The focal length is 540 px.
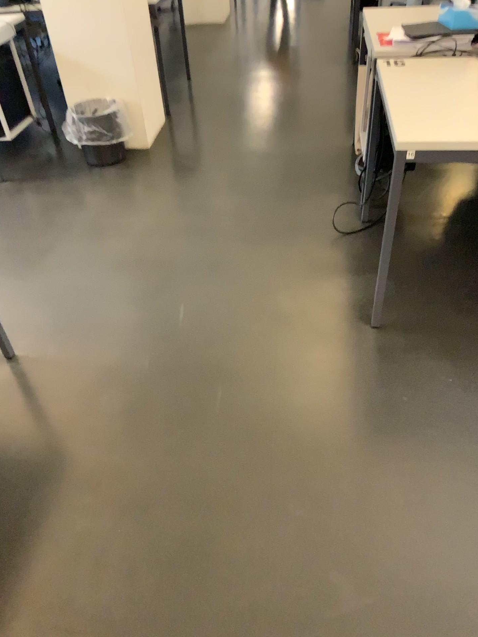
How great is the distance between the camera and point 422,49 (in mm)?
2224

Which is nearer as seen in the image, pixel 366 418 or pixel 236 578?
pixel 236 578

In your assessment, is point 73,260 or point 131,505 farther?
point 73,260

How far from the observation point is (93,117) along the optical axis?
3160mm

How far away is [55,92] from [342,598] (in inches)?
139

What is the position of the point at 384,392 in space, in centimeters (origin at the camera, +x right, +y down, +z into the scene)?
(48, 25, 179)

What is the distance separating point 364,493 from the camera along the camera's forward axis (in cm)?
152

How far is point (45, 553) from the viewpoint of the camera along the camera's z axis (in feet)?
4.75

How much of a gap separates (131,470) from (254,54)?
4.30 metres

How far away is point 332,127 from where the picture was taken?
11.5 feet

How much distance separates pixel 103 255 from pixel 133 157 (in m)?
1.09

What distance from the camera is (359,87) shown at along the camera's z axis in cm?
239

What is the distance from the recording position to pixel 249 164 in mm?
3156

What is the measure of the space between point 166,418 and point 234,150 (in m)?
2.09

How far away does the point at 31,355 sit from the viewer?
2038 millimetres

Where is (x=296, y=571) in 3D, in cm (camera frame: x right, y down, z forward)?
(15, 64, 137)

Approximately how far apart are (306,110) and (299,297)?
2.09 meters

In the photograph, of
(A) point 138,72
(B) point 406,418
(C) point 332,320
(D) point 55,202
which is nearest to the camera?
(B) point 406,418

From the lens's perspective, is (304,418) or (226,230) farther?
(226,230)

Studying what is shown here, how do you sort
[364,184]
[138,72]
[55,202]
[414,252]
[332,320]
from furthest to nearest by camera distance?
[138,72]
[55,202]
[364,184]
[414,252]
[332,320]

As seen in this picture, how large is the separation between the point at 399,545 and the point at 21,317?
5.43 feet

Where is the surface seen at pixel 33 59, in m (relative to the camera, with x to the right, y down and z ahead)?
(-1.33, -1.68, 3.46)

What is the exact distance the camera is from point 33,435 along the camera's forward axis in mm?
1747
